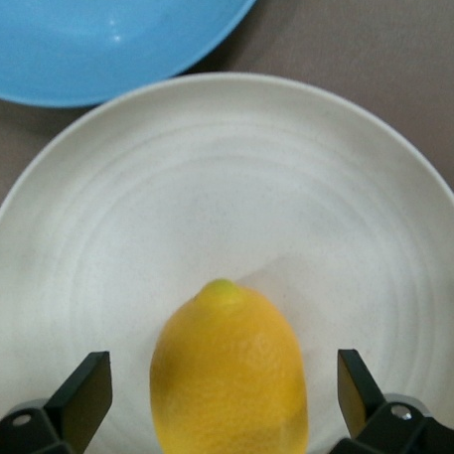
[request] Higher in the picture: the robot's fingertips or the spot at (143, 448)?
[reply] the robot's fingertips
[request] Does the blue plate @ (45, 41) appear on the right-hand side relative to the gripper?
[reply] no
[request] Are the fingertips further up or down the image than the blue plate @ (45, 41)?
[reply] down
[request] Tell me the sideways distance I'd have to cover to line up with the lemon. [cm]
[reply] right 0.3 centimetres
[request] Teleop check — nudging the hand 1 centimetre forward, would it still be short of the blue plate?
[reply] yes
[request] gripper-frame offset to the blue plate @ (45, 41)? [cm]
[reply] left 8.7 centimetres, up 14.1 centimetres, forward 3.6 centimetres
